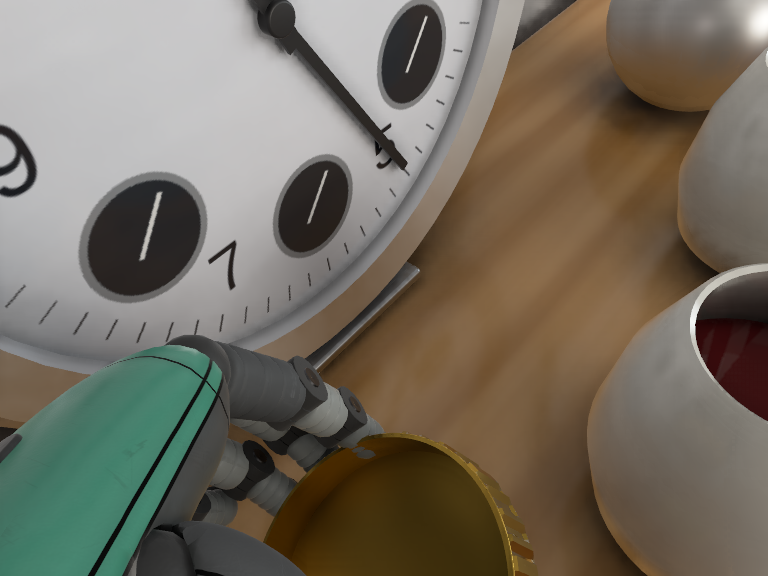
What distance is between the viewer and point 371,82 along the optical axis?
30.1 centimetres

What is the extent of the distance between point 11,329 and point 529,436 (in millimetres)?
227

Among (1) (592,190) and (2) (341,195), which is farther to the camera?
(1) (592,190)

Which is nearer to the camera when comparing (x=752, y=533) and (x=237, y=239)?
(x=752, y=533)

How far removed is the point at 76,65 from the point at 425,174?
8.27 inches

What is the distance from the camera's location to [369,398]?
33.5 cm

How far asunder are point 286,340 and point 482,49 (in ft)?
0.62

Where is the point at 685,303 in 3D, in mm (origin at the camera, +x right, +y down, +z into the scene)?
(100, 5, 211)

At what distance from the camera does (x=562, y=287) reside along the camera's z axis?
37.3cm

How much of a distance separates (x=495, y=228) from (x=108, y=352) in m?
0.25

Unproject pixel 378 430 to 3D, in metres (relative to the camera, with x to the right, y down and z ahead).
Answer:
(-0.002, 0.047, 0.210)

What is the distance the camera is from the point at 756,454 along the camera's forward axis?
0.591ft

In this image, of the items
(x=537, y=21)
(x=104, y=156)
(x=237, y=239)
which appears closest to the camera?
(x=104, y=156)

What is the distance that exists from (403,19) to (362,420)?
7.67 inches

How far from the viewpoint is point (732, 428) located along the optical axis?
7.20 inches

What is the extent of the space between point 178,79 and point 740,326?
0.23 metres

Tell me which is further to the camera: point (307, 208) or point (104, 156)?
point (307, 208)

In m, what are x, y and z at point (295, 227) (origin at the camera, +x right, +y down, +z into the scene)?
(-0.042, -0.029, 0.305)

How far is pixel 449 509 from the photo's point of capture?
18.9 centimetres

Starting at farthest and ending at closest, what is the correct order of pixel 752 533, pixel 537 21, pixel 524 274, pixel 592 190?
pixel 537 21 → pixel 592 190 → pixel 524 274 → pixel 752 533

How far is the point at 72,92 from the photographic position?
196mm

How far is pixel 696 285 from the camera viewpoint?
364 mm

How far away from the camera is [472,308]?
369 mm
